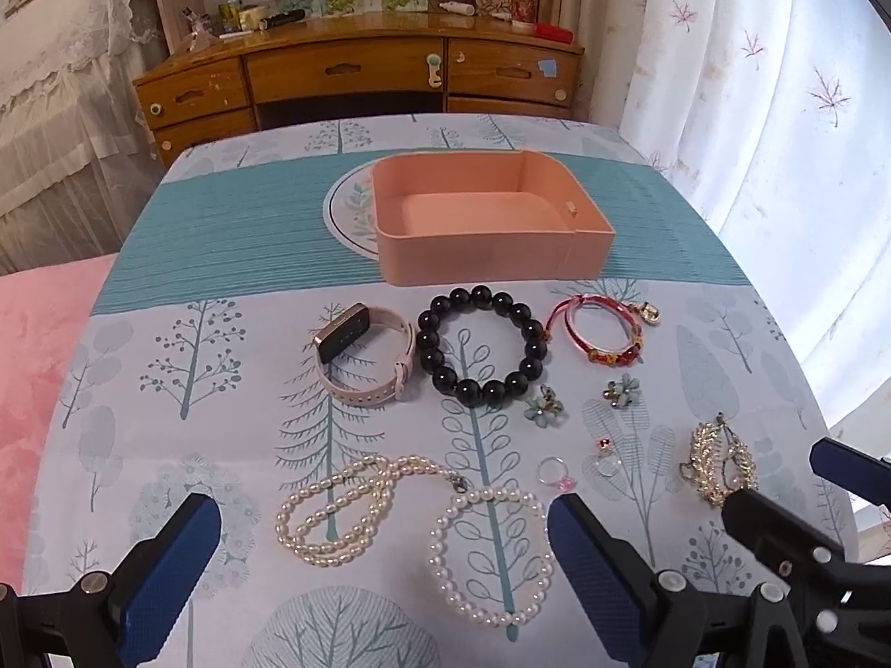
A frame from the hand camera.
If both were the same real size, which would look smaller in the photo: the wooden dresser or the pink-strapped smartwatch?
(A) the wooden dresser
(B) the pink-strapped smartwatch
A
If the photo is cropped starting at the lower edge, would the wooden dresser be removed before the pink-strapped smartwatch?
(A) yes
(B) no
B
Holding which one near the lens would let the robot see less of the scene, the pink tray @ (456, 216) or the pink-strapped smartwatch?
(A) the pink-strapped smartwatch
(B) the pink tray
B
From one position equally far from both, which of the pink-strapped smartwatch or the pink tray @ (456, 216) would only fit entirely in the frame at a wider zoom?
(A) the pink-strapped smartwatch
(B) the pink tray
B
